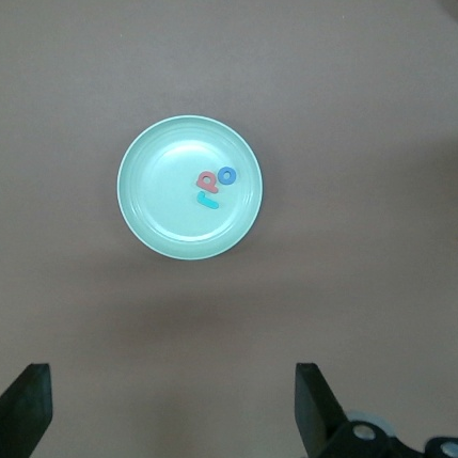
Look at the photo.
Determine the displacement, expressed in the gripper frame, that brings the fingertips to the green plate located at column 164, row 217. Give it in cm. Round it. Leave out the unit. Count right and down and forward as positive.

(-4, -2, +43)

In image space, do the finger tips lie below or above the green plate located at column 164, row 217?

below

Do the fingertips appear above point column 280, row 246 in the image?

no

